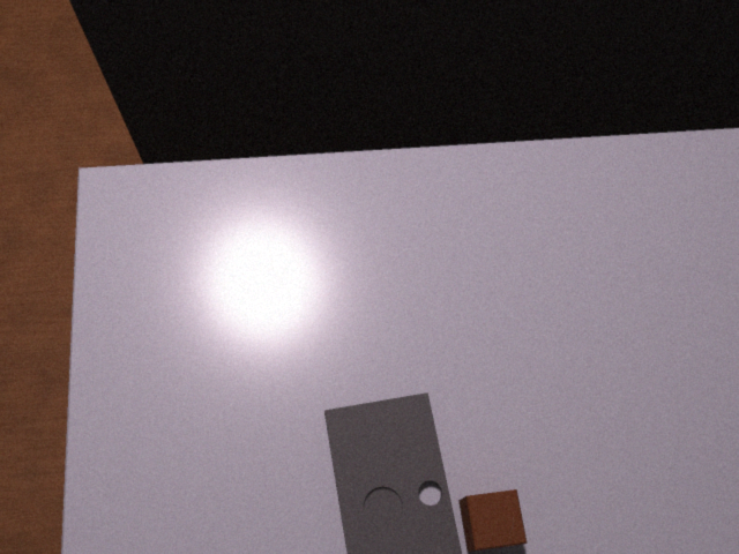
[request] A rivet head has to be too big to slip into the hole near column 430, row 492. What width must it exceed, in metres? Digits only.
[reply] 0.02
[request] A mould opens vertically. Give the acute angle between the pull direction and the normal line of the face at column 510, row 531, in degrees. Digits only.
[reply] 0
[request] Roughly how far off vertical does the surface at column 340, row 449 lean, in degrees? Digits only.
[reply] 90
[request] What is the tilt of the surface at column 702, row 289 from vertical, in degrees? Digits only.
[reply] 90
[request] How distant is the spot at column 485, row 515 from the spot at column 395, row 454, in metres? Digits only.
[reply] 0.09
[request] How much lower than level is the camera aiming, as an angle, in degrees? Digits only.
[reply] 68
